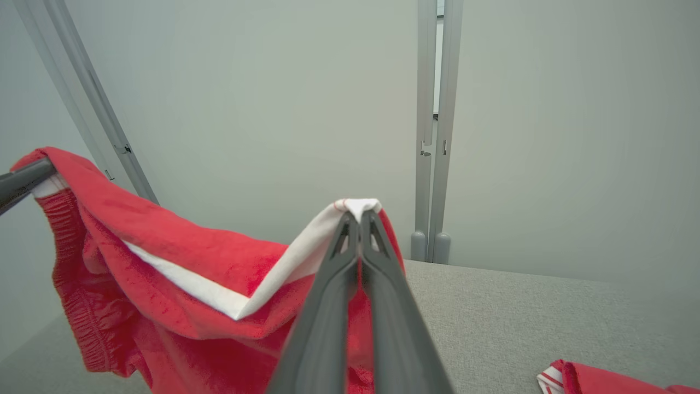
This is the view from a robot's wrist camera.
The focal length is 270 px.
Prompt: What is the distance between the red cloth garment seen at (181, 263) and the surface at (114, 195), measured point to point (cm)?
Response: 7.7 centimeters

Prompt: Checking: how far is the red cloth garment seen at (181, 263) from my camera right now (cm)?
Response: 16.1 centimeters

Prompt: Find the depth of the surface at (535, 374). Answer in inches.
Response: 11.6 inches

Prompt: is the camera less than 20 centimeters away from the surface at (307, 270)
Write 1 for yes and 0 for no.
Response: 1

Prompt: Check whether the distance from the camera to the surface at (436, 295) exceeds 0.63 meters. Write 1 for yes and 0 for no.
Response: 0

